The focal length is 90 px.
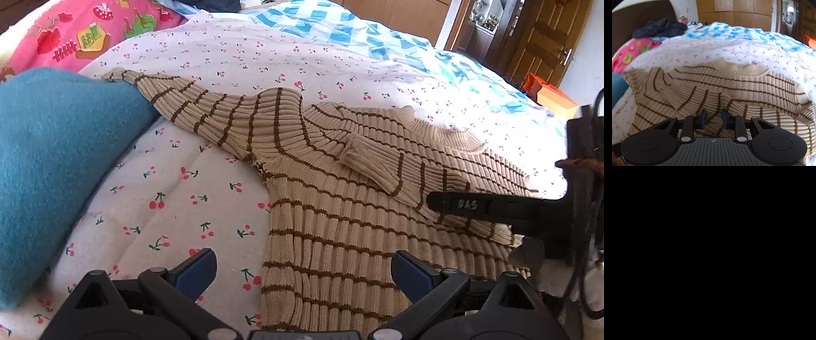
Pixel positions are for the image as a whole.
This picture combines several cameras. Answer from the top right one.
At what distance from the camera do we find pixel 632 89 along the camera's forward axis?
20.0cm

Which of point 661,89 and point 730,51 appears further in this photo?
point 730,51

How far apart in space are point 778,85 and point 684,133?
8.47 inches

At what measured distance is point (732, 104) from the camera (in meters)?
0.150

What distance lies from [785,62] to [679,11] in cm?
180.4

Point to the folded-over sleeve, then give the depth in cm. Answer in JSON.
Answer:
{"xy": [708, 101], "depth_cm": 16.8}

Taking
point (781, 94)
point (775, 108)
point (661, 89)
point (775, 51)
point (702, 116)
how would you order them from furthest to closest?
point (775, 51), point (661, 89), point (781, 94), point (775, 108), point (702, 116)

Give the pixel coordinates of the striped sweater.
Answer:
[727, 92]

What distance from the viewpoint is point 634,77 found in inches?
9.35

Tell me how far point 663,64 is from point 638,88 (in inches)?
5.52

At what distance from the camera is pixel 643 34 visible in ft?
1.545

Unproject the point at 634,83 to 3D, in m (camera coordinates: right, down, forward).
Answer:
(-0.242, -0.013, 0.212)

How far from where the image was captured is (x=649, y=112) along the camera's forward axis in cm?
15.8

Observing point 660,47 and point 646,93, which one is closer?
point 646,93

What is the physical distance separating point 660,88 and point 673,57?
168mm

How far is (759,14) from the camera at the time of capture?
1363 millimetres

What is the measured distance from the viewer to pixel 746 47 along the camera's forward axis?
0.334m

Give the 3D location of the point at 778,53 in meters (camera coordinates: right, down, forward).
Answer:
(0.233, -0.124, 0.269)

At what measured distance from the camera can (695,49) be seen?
0.383 m

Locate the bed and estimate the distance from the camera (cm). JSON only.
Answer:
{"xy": [714, 51], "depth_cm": 32.4}
